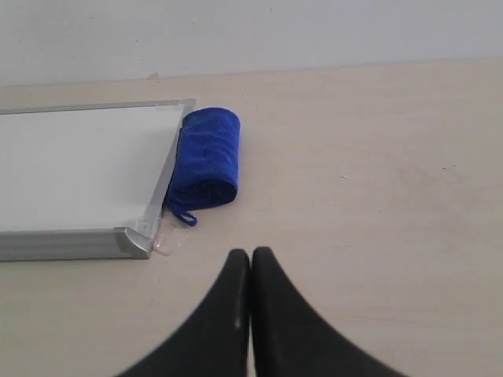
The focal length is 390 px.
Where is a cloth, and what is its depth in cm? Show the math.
Position in the image: (206, 157)
Edge pixels: (176, 160), (238, 174)
Size in the image = √((238 - 176)² + (174 - 160)²) = 64 px
Actual size ≈ 6.9 cm
Depth = focal length × actual size / size in the image = 390 × 6.9 / 64 = 42.0 cm
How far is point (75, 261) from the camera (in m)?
0.355
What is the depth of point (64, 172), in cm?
46.3
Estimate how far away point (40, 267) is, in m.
0.354
